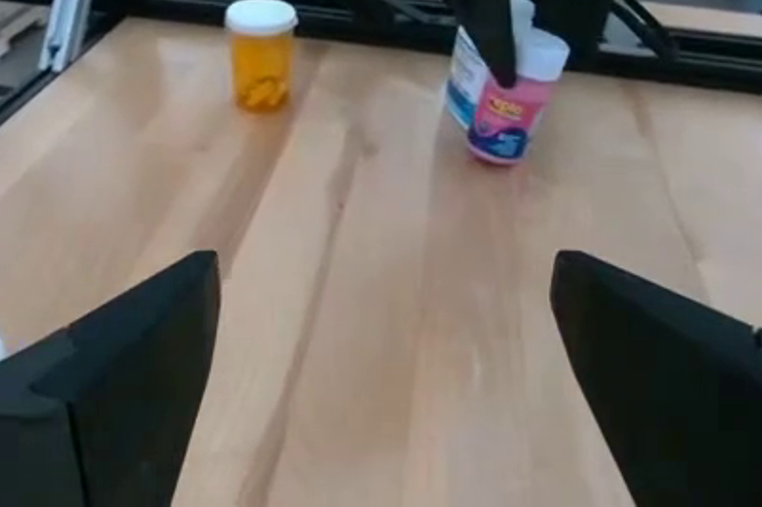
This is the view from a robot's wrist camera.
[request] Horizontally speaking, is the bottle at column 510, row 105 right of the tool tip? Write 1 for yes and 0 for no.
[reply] 1
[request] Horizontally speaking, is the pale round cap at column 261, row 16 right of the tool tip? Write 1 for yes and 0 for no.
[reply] 0
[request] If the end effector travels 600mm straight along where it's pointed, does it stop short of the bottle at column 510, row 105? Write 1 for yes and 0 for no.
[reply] 0
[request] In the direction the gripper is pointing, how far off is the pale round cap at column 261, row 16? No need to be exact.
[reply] About 306mm
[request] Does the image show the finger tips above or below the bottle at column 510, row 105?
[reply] Below
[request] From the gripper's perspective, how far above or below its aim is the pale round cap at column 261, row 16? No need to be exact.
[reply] Up: 9mm
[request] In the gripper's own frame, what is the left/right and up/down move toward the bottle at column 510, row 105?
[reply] Right: 95mm; down: 34mm
